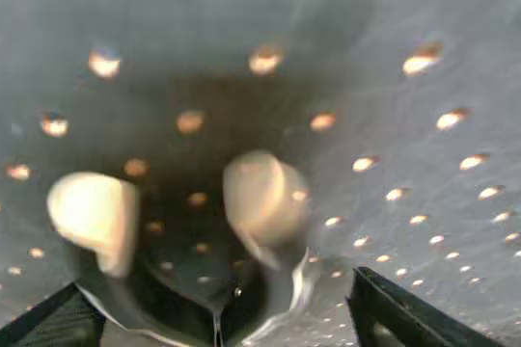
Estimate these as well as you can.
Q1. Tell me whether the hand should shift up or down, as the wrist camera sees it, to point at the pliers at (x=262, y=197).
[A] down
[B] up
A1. [B]

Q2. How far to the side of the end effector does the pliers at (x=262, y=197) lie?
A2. Right by 0.009m.

